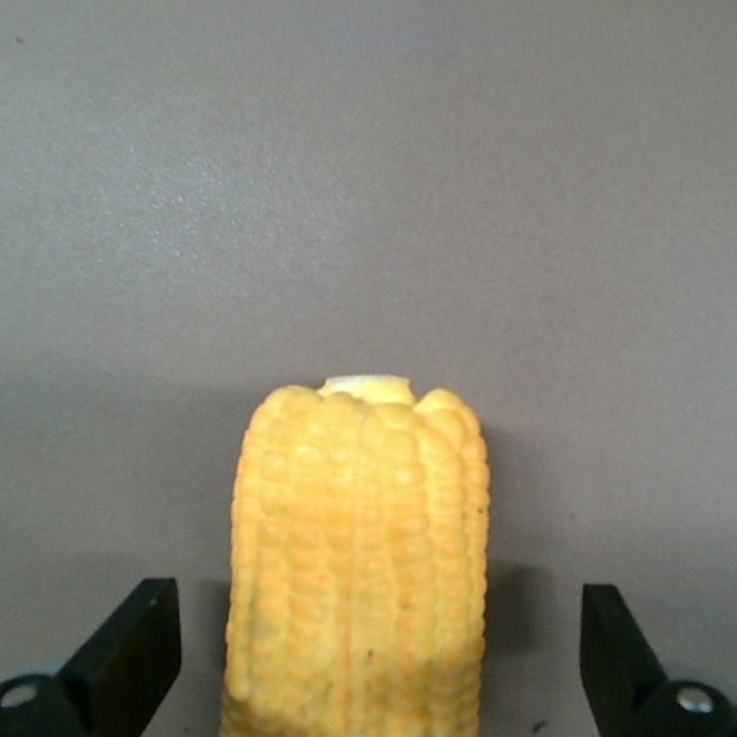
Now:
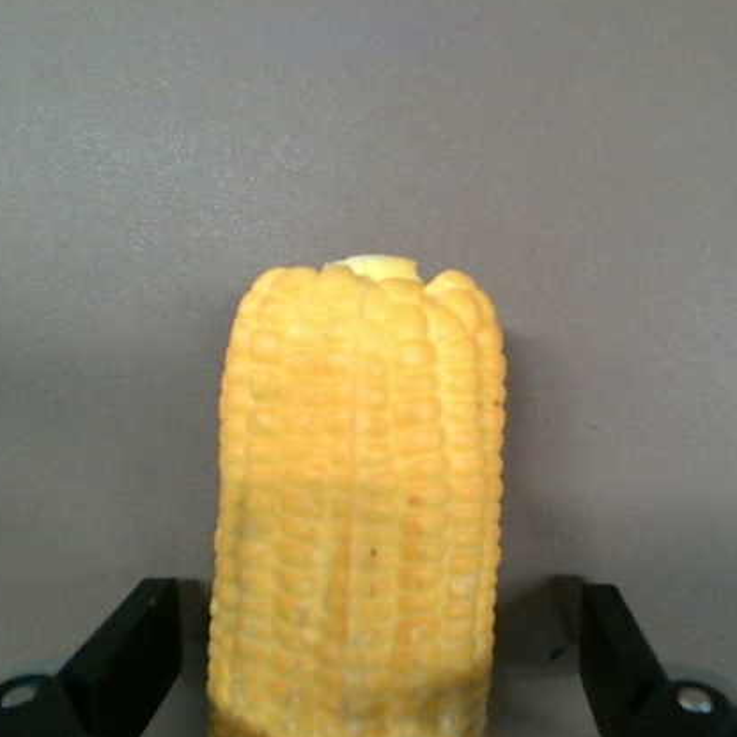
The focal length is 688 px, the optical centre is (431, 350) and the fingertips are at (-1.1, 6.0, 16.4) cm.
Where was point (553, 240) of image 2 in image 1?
[534, 343]
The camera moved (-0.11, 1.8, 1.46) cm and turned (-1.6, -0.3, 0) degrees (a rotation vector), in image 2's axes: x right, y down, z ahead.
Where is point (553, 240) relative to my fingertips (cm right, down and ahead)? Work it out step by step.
Same point in image 1: (534, 343)
Lens distortion: small
With the camera's turn undone = (534, 343) rotated by (1.6, 0.3, 0) degrees = (538, 324)
Parallax in y = 324 − 240 = 84 px
Pixels from centre = 324 − 350 = -26 px
Depth = (focal length × move down − pixels from centre × move ahead) / parallax = (688 × 1.8 − (-26) × 1.46) / 84 = (1238.4 − (-37.96)) / 84 = 1276.36 / 84 = 15.2 cm
Right of the camera = (x − centre x) × depth / focal length = (553 − 431) × 15.2 / 688 = 2.7 cm
Down from the camera = (y − centre y) × depth / focal length = (240 − 350) × 15.2 / 688 = -2.4 cm
From the fingertips = (right, down, depth) − fingertips = (2.7, -2.4, 15.2) − (-1.1, 6.0, 16.4) = (3.8, -8.4, -1.2) cm
Between the fingers? no
